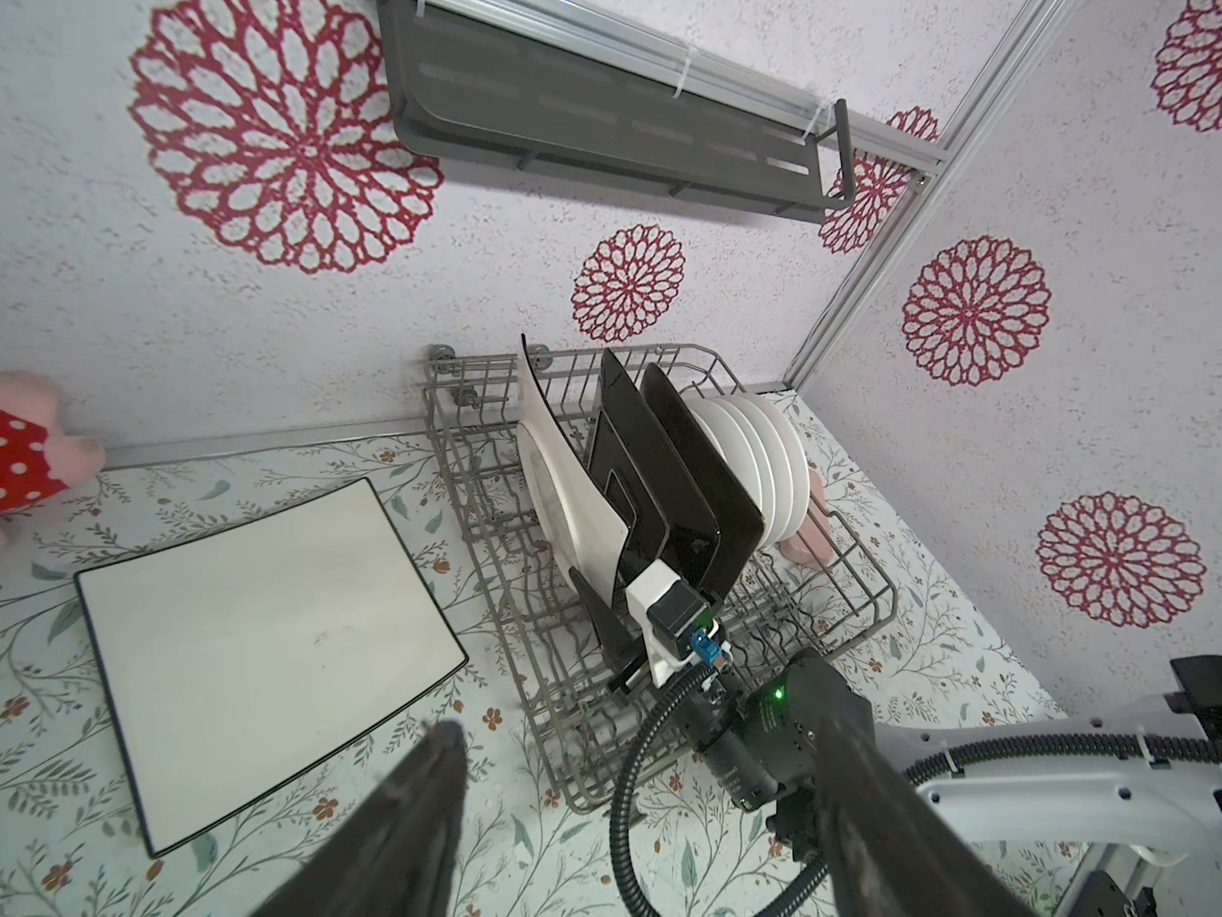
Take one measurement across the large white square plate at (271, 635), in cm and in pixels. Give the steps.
Physical size ≈ 21.1 cm
Edges: (232, 529), (311, 766)
Size in the image = sqrt((311 - 232)^2 + (766 - 529)^2) = 250 px
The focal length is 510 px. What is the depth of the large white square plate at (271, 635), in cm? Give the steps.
Distance = focal length * physical size / size in the image = 510 * 21.1 / 250 = 43.0 cm
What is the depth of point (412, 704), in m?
0.434
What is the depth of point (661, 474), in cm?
43.0
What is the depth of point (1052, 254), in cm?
70.0
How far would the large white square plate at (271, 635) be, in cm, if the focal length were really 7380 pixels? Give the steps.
Distance = focal length * physical size / size in the image = 7380 * 21.1 / 250 = 622.9 cm
